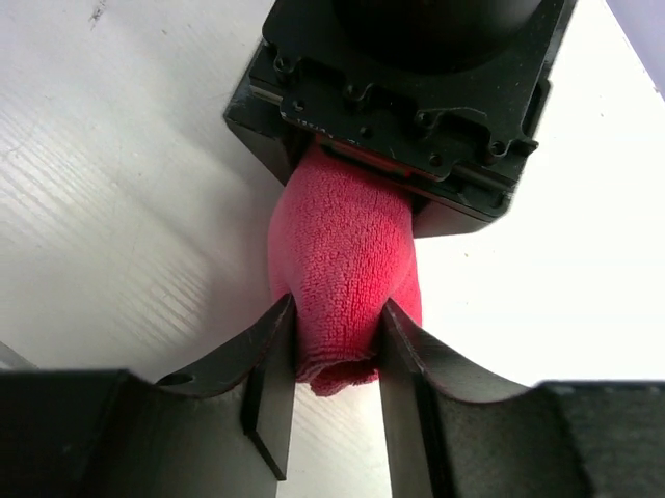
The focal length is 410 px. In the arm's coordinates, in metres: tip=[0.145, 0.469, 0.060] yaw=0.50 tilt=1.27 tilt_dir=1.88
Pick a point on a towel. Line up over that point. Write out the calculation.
Towel: at (340, 233)
Going straight down, the gripper lands at: (337, 304)
Gap right in the image ≈ -0.015 m
Gap up in the image ≈ 0.015 m
Image right, in the arm's axes = (cos(yaw), sin(yaw)) = (cos(0.50), sin(0.50)) = (0.878, 0.479)
Image up, in the arm's axes = (-sin(yaw), cos(yaw)) = (-0.479, 0.878)
Move = gap right × image right + gap up × image up = -0.015 × (0.878, 0.479) + 0.015 × (-0.479, 0.878) = (-0.020, 0.006) m
Goal = tip + move = (0.145, 0.469) + (-0.020, 0.006) = (0.125, 0.475) m
Length of the move = √((-0.020)² + 0.006²) = 0.021 m
Already lined up (within 0.02 m)? 0.021 ≥ 0.02, so no
